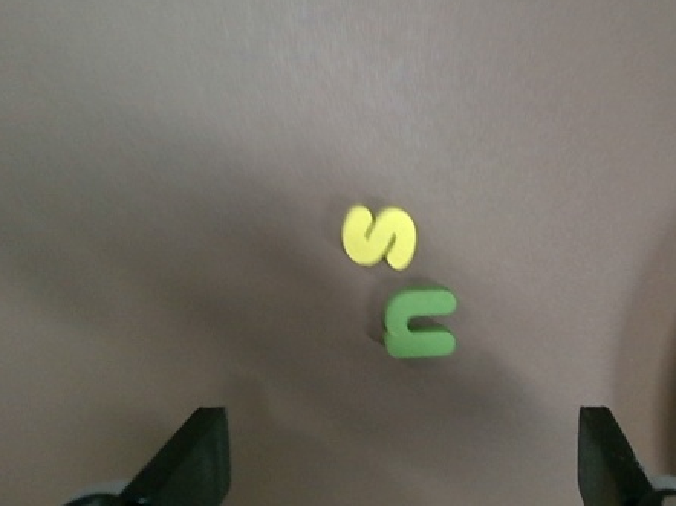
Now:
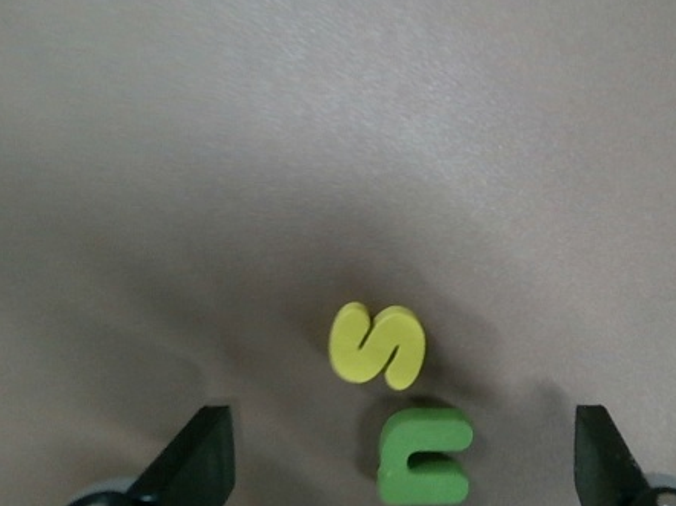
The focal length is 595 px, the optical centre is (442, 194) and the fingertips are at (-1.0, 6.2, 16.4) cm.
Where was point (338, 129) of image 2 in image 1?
[338, 69]
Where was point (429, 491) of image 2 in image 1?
[424, 346]
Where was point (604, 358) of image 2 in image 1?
[555, 242]
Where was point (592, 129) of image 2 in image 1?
[537, 62]
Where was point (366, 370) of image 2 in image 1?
[372, 255]
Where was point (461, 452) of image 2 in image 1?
[448, 315]
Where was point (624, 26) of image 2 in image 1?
out of view
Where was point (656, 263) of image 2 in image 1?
[592, 166]
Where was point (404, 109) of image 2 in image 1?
[389, 50]
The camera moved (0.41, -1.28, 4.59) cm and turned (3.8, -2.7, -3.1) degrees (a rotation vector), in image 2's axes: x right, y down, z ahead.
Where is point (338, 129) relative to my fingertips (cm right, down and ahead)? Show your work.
In image 1: (338, 69)
Lens distortion: small
Corrected for the turn = (338, 69) rotated by (-3.8, 2.7, 3.1) degrees = (373, 106)
Shift in x = 373 - 338 = 35 px
Pixels from centre = 373 - 442 = -69 px
Depth = (focal length · move right - pixels from centre · move ahead) / shift = (595 · 0.41 - (-69) · 4.59) / 35 = (243.95 - (-316.71)) / 35 = 560.66 / 35 = 16.0 cm
Right of the camera = (x - centre x) · depth / focal length = (338 - 442) · 16.0 / 595 = -2.8 cm
Down from the camera = (y - centre y) · depth / focal length = (129 - 194) · 16.0 / 595 = -1.7 cm
Offset = (right, down, depth) - fingertips = (-2.8, -1.7, 16.0) - (-1.0, 6.2, 16.4) = (-1.8, -7.9, -0.4) cm
If I closed now, would that point be between the fingertips? no
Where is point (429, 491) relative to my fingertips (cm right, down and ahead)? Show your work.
In image 1: (424, 346)
Lens distortion: small
Corrected for the turn = (424, 346) rotated by (-3.8, 2.7, 3.1) degrees = (443, 388)
Shift in y = 388 - 491 = -103 px
Pixels from centre = 388 - 194 = 194 px
Depth = (focal length · move down - pixels from centre · move ahead) / shift = (595 · (-1.28) - 194 · 4.59) / (-103) = (-761.6 - 890.46) / (-103) = -1652.06 / (-103) = 16.0 cm
Right of the camera = (x - centre x) · depth / focal length = (429 - 442) · 16.0 / 595 = -0.3 cm
Down from the camera = (y - centre y) · depth / focal length = (491 - 194) · 16.0 / 595 = 8.0 cm
Offset = (right, down, depth) - fingertips = (-0.3, 8.0, 16.0) - (-1.0, 6.2, 16.4) = (0.7, 1.8, -0.4) cm
If I closed now, would that point be between the fingertips? no
